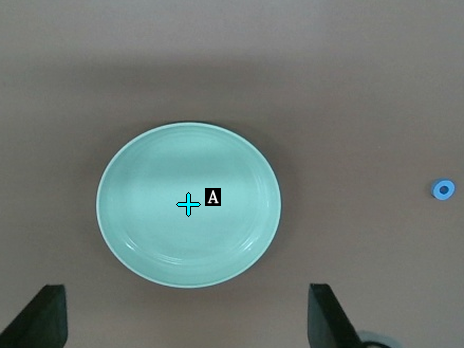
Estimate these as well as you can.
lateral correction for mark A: left
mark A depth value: 18 in
